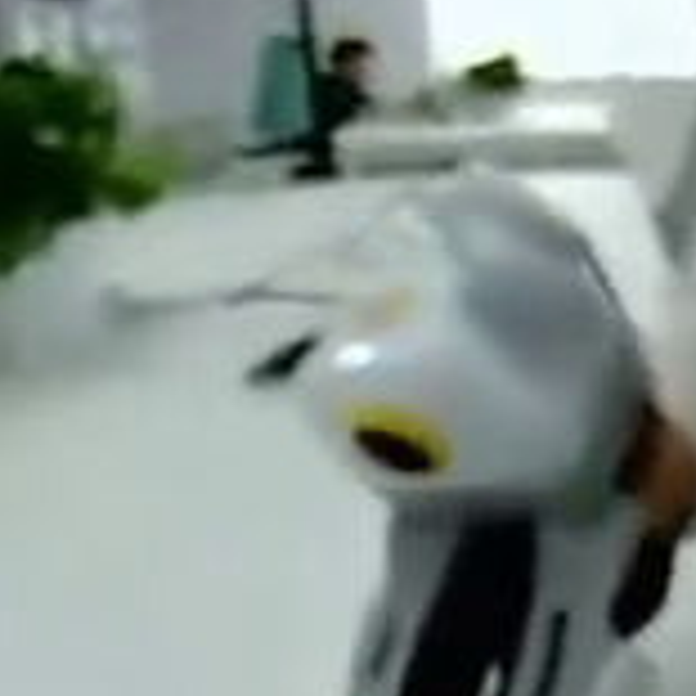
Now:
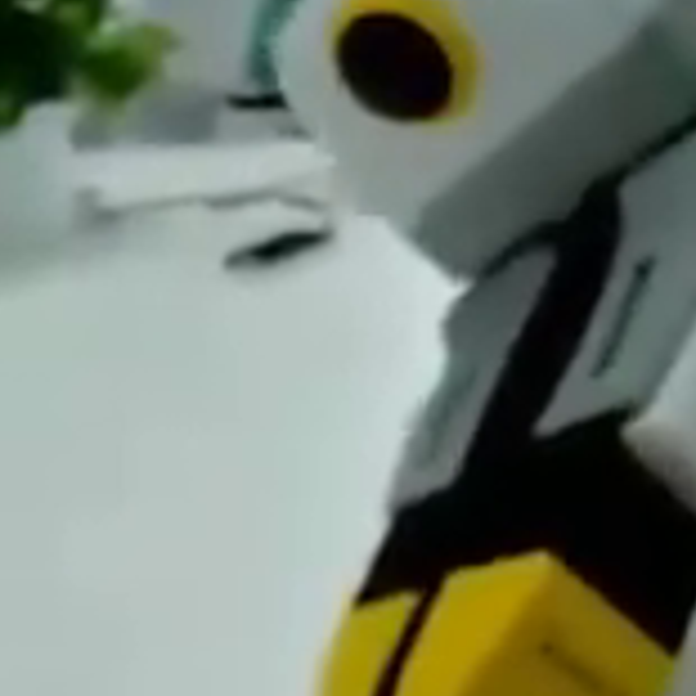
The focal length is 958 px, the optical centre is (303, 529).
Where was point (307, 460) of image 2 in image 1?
[322, 602]
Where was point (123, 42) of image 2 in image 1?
[139, 162]
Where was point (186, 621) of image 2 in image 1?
out of view
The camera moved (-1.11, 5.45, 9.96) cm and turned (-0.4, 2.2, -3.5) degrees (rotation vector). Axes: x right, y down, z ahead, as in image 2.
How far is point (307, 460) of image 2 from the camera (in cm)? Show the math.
Same point in image 1: (322, 602)
Lens distortion: small
Without the rotation = (322, 602) rotated by (0.4, -2.2, 3.5) degrees = (281, 595)
Shift in y = 595 − 460 = 135 px
Pixels from centre = 595 − 529 = 66 px
Depth = (focal length × move down − pixels from centre × move ahead) / shift = (958 × 5.45 − 66 × 9.96) / 135 = (5221.1 − 657.36) / 135 = 4563.74 / 135 = 33.8 cm
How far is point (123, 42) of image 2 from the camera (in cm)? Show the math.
Same point in image 1: (139, 162)
Lens distortion: too large to triangulate
Estimated depth ≈ 70.4 cm
